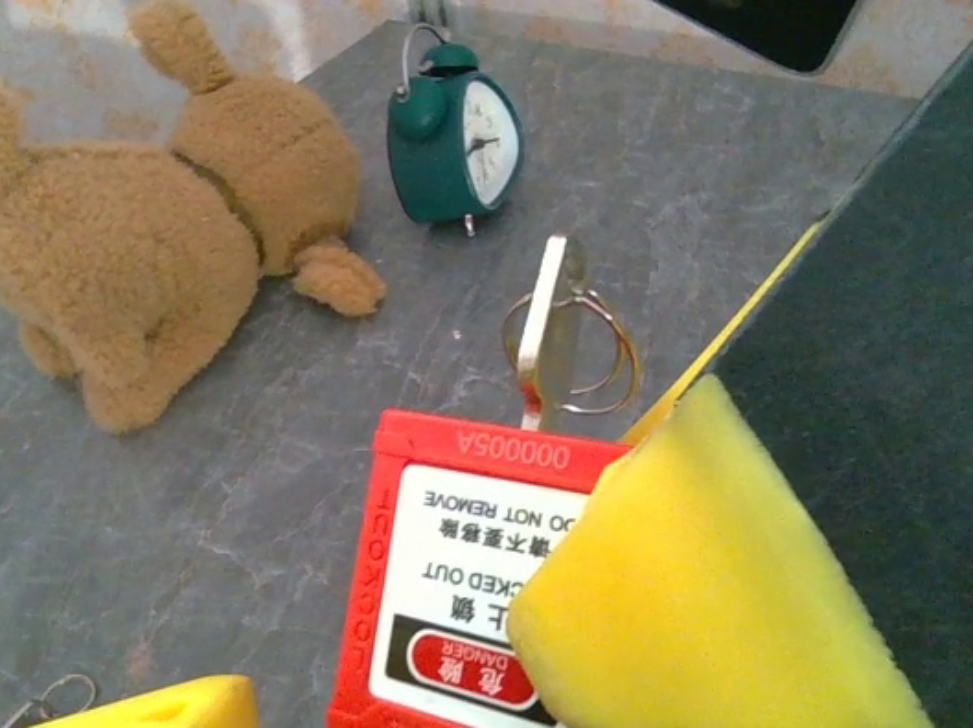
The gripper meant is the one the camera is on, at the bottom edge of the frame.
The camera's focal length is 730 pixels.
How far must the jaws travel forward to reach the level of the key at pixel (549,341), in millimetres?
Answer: Still 21mm.
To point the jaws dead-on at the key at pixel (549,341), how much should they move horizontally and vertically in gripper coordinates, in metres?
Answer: The gripper should go 0.012m right and 0.043m up.
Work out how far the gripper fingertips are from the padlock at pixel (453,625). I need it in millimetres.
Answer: I estimate 14mm.
